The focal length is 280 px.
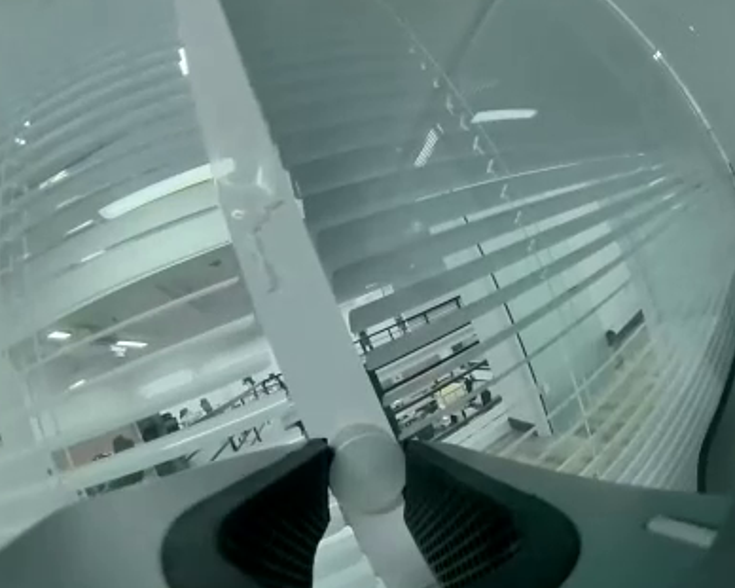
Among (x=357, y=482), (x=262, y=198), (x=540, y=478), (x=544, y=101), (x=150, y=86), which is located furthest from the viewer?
(x=544, y=101)

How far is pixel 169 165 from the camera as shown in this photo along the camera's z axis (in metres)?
0.13

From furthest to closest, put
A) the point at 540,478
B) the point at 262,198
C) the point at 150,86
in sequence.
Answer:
the point at 150,86 → the point at 262,198 → the point at 540,478

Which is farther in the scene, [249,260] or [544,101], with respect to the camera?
[544,101]

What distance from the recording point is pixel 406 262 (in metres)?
0.16

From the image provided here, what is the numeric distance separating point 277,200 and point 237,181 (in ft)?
0.07

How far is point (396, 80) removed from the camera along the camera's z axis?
195 millimetres

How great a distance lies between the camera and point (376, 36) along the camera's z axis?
0.674 ft

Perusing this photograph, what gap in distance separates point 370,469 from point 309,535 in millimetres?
32

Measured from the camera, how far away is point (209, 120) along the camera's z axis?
4.90 inches

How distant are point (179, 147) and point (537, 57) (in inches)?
15.49

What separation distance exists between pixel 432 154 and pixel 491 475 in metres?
0.19

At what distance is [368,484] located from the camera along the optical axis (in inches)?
3.80

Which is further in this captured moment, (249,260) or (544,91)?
(544,91)

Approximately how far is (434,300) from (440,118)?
0.467ft

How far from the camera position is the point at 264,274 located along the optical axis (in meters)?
0.11

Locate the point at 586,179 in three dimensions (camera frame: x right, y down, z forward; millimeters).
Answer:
(207, -110, 225)

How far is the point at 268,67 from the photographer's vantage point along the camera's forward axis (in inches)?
6.75

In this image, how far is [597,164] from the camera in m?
0.24

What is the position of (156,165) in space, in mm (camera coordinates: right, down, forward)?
(-118, -73, 132)

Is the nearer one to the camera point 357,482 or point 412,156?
point 357,482

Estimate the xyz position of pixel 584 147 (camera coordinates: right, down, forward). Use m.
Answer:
(0.223, -0.154, 0.238)

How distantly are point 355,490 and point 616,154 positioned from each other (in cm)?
41.3
